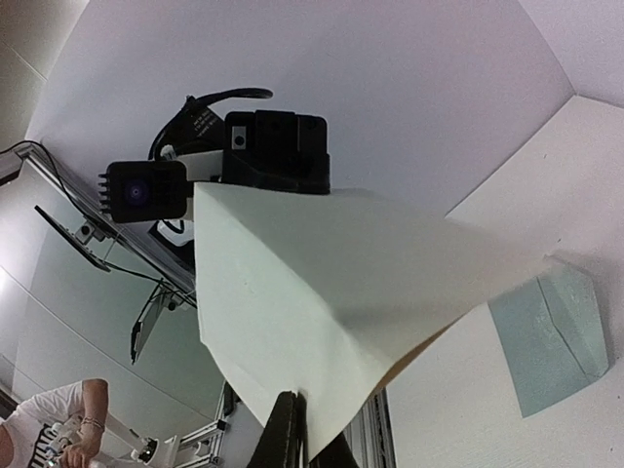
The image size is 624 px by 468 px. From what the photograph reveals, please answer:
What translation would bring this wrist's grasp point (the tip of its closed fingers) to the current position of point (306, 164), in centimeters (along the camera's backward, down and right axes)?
(-11.2, -9.6, 0.2)

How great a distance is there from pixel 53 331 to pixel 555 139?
2399mm

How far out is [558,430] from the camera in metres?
0.264

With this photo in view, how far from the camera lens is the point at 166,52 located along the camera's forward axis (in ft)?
1.960

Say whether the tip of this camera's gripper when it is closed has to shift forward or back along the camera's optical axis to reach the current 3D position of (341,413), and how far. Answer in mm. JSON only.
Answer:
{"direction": "back", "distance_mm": 24}

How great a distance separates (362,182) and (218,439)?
79.9cm

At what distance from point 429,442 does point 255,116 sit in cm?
47.1

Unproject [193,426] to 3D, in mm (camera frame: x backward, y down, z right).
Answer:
(-1867, 1255, -730)

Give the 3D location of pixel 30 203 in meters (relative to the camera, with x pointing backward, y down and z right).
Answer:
(-1.169, -0.143, -1.249)

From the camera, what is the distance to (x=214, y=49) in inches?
23.47

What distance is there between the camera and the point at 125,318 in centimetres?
144.9

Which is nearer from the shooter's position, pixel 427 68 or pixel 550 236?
pixel 550 236

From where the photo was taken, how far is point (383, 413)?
0.502 metres

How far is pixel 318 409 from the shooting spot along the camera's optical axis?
7.6cm

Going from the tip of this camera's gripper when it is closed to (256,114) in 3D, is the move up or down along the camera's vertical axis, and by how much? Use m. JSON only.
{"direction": "up", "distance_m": 0.131}

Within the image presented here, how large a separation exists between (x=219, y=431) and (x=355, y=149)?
841mm

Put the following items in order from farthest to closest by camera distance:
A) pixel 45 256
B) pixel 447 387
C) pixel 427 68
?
pixel 45 256 → pixel 427 68 → pixel 447 387

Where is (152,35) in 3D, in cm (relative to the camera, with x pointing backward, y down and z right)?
(-57.9, -42.5, -32.6)

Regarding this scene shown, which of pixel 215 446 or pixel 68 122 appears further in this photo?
pixel 215 446

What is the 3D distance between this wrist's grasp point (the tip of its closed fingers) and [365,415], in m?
0.505

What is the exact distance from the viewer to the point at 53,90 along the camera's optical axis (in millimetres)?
629

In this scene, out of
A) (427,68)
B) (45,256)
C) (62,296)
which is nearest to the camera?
(427,68)

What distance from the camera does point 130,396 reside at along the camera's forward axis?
1769 millimetres

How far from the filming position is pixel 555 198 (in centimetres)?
48.4

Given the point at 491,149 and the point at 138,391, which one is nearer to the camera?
the point at 491,149

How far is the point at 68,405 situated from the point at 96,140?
86.5cm

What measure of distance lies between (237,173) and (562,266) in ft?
1.579
